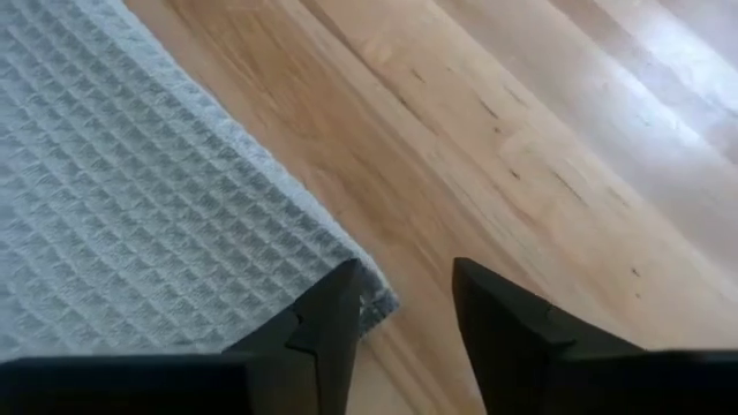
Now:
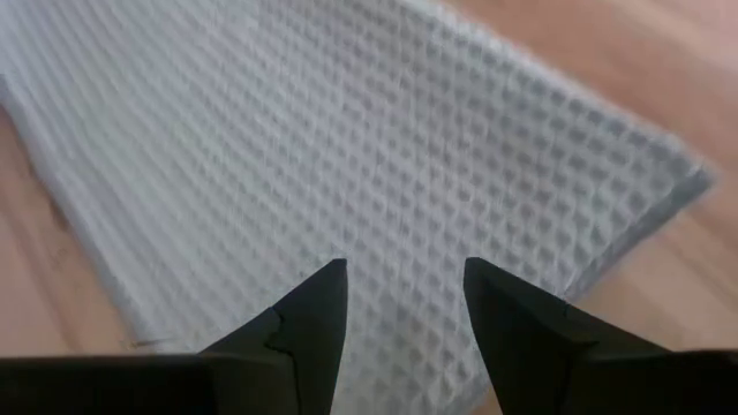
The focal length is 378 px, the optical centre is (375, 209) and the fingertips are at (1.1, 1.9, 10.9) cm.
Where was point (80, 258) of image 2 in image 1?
out of view
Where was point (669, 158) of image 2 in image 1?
[365, 275]
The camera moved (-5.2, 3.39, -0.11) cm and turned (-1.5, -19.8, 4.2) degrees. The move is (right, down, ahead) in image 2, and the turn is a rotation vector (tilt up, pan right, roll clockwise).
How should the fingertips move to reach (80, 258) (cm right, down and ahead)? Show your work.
Match in image 1: out of view, so can't triangulate
Depth by eye ≈ 17.2 cm
Right of the camera ≈ -13.7 cm
Down from the camera ≈ 2.3 cm
Offset = (right, down, depth) - fingertips = (-13.7, 2.3, 17.2) - (1.1, 1.9, 10.9) = (-14.8, 0.4, 6.3) cm
Would closing now pinch that exact spot? no
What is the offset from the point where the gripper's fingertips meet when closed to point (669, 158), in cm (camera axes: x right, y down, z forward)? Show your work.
Match in image 1: (365, 275)
Lens distortion: small
Without the rotation = (365, 275) rotated by (1.5, 19.8, -4.2) degrees = (504, 264)
Disparity in x = 504 - 669 = -165 px
Pixels from centre = 504 - 375 = 129 px
Depth = (focal length × move right - pixels from centre × move ahead) / disparity = (378 × (-5.2) - 129 × (-0.11)) / (-165) = (-1965.6 - (-14.19)) / (-165) = -1951.41 / (-165) = 11.8 cm
Right of the camera = (x - centre x) × depth / focal length = (669 - 375) × 11.8 / 378 = 9.2 cm
Down from the camera = (y - centre y) × depth / focal length = (158 - 209) × 11.8 / 378 = -1.6 cm
Offset = (right, down, depth) - fingertips = (9.2, -1.6, 11.8) - (1.1, 1.9, 10.9) = (8.1, -3.5, 0.9) cm
Would closing now pinch that exact spot? no
